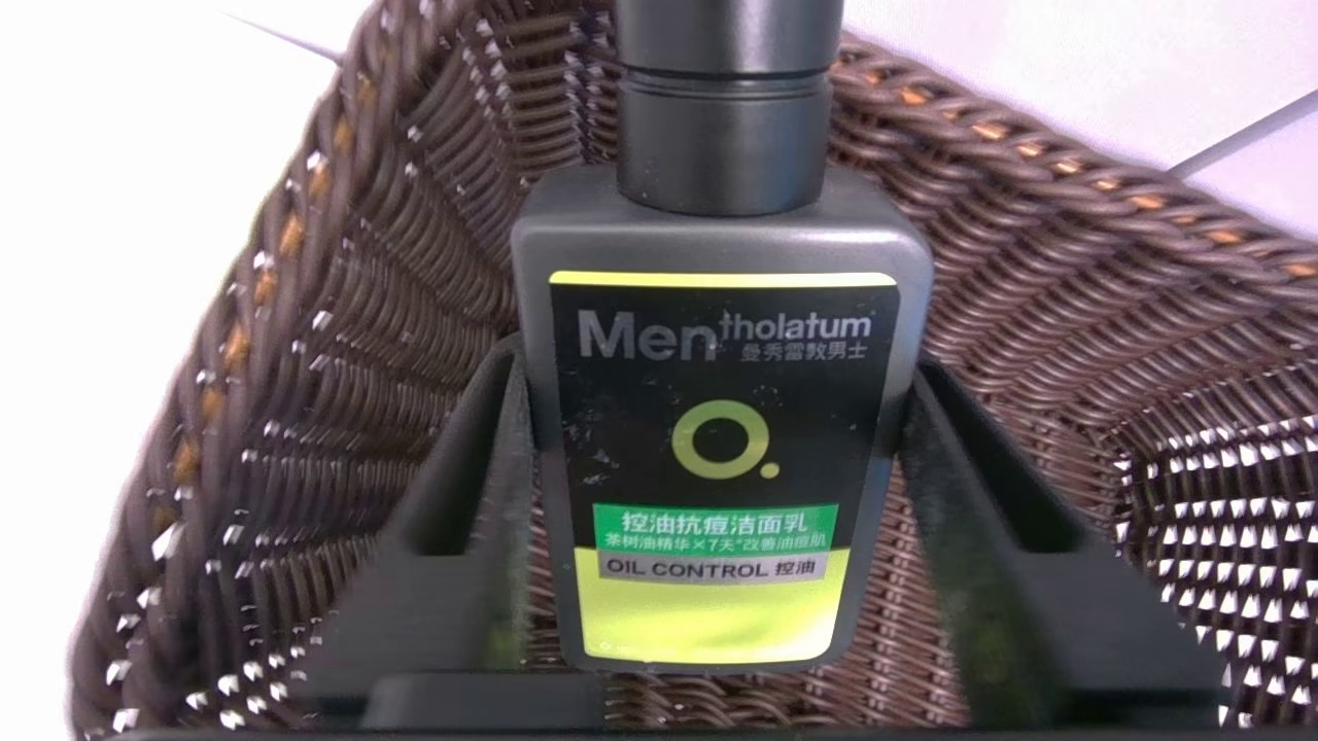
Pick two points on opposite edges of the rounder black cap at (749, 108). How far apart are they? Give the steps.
Real span ≈ 3.3 cm
Edges: (619, 108), (829, 108)
Span in the image = 829 - 619 = 210 px
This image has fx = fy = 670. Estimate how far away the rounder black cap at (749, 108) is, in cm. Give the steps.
Distance = focal length * real span / span in the image = 670 * 3.3 / 210 = 10.5 cm
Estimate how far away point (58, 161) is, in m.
0.229
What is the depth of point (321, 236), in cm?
13.2
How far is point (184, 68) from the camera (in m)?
0.241
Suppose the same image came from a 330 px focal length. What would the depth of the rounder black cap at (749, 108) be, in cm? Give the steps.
Distance = focal length * real span / span in the image = 330 * 3.3 / 210 = 5.2 cm
